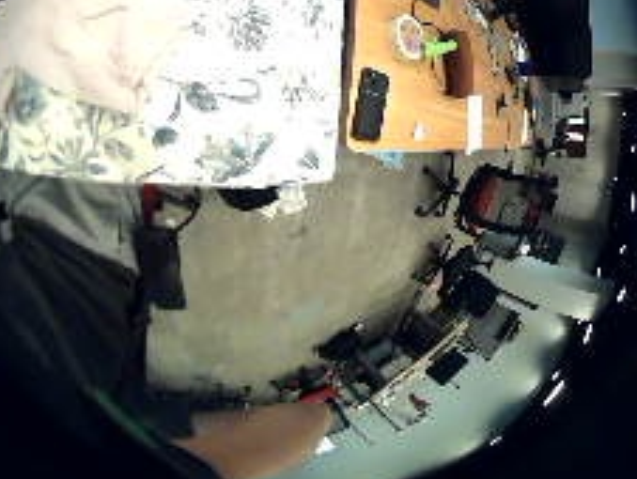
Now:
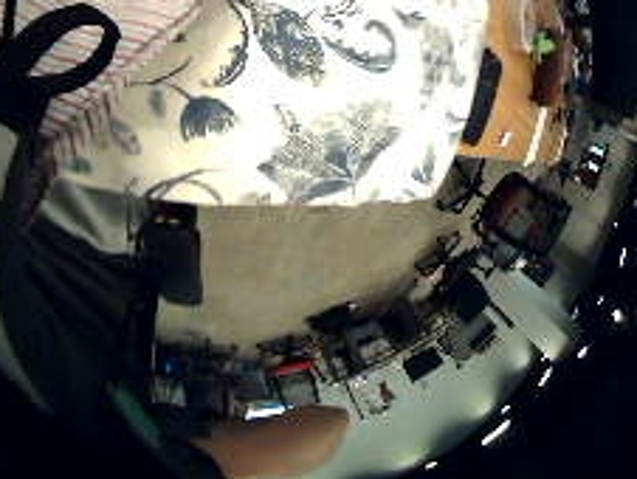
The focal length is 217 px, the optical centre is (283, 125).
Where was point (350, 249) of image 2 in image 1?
[340, 269]
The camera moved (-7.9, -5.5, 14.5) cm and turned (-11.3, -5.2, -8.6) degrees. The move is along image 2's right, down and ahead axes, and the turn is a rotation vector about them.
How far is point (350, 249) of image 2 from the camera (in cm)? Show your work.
In image 1: (340, 269)
Lens distortion: too large to triangulate
Estimated depth ≈ 139.4 cm
